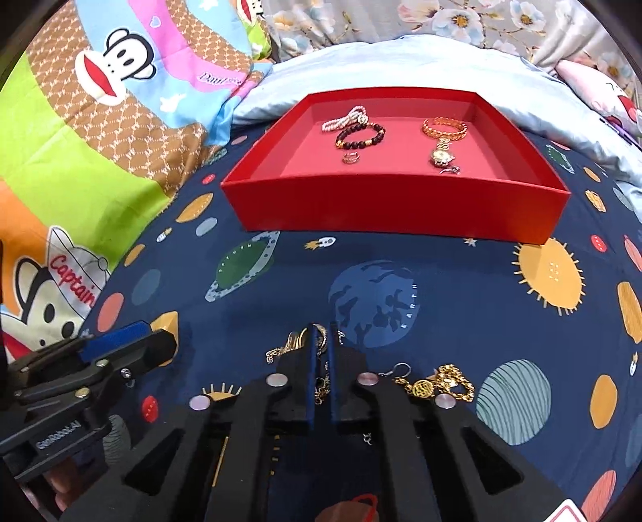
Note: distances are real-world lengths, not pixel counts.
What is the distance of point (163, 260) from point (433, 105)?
377mm

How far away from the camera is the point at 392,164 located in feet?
0.717

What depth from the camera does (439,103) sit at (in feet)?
0.832

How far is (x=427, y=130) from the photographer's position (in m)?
0.244

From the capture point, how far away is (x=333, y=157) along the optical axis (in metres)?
0.246

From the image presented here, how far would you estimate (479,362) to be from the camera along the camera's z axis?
105mm

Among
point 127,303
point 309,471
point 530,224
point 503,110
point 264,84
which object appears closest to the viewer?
point 309,471

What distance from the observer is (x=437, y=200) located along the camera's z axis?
5.20 inches

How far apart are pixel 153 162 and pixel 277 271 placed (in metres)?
0.303

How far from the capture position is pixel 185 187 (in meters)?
0.306

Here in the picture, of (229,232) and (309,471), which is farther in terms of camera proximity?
(229,232)

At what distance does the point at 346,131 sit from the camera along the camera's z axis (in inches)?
10.71

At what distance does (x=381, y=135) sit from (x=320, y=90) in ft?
0.567

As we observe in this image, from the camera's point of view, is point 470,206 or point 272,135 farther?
point 272,135

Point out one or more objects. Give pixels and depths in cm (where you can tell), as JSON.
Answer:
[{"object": "thin gold chain", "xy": [321, 386]}, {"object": "small ring", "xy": [349, 158]}, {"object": "gold chain bracelet", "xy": [444, 127]}, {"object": "planet-print bedsheet", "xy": [443, 351], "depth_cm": 11.4}, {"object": "dark beaded bracelet", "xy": [359, 137]}, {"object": "red tray", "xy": [393, 209], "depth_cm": 14.7}]

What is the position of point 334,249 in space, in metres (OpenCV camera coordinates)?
(0.008, -0.014, 0.168)

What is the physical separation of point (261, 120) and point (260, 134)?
0.146ft

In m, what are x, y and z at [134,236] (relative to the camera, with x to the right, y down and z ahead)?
(-0.253, -0.046, 0.262)
